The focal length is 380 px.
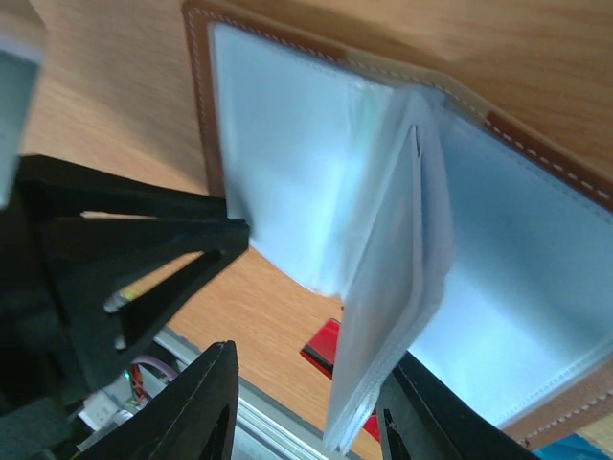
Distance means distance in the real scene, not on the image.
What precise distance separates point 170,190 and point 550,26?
0.441 feet

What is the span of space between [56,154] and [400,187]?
26.1 centimetres

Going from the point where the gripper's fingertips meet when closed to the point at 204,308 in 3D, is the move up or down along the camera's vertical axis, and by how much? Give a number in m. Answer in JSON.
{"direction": "down", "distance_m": 0.024}

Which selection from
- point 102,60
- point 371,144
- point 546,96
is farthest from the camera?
point 102,60

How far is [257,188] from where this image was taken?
0.148 m

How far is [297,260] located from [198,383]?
9.1 cm

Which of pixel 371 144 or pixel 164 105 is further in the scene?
pixel 164 105

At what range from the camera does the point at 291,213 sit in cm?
14.4

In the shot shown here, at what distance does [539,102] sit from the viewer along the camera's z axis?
3.46 inches

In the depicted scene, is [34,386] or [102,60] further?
[102,60]

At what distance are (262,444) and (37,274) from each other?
34.5 cm

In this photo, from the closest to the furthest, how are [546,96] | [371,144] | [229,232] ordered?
[546,96] → [371,144] → [229,232]

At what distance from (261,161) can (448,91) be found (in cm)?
6.8

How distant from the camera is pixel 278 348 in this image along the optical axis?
0.784 feet

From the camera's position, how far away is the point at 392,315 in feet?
0.271

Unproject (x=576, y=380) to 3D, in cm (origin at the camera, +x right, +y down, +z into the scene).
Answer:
(8.6, 4.8, 11.7)

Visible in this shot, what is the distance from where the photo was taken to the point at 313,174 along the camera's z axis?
5.01 inches

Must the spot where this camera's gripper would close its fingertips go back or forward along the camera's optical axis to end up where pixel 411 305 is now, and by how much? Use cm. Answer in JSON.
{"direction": "back", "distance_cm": 2.0}

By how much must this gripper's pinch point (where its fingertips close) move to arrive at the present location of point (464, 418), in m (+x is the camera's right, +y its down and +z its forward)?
(0.024, -0.004, -0.037)

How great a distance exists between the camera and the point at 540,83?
0.086 metres

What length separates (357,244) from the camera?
0.444 ft

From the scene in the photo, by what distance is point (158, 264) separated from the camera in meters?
0.126

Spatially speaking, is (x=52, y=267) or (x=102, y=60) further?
(x=102, y=60)

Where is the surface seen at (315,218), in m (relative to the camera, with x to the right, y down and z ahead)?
(0.004, -0.003, 0.138)

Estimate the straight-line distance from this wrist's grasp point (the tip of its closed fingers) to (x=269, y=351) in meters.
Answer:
0.163

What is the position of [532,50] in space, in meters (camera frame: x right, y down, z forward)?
(0.051, -0.039, 0.083)
